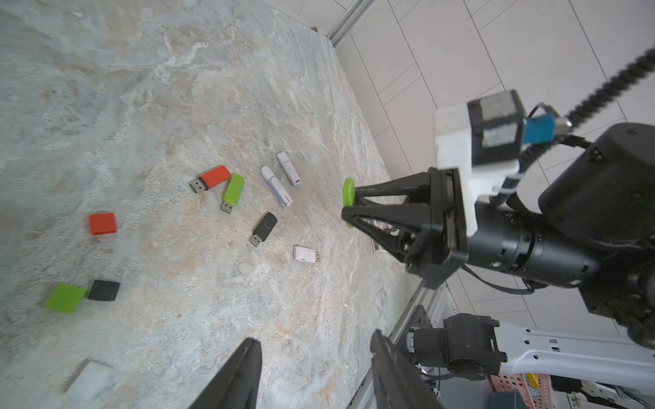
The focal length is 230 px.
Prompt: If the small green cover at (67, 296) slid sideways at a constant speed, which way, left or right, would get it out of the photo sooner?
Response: left

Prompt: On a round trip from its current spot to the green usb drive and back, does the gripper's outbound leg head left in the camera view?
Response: yes

